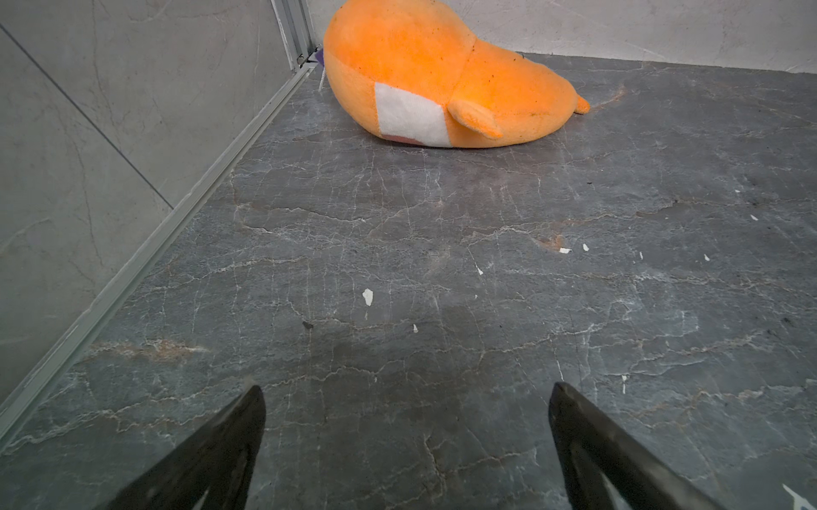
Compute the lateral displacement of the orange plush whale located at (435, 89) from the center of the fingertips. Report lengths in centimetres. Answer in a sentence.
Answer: The off-center distance of the orange plush whale located at (435, 89) from the gripper centerline is 1.9 centimetres to the right.
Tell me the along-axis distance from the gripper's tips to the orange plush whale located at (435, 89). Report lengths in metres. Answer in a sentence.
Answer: The approach depth from the fingertips to the orange plush whale located at (435, 89) is about 0.152 metres.
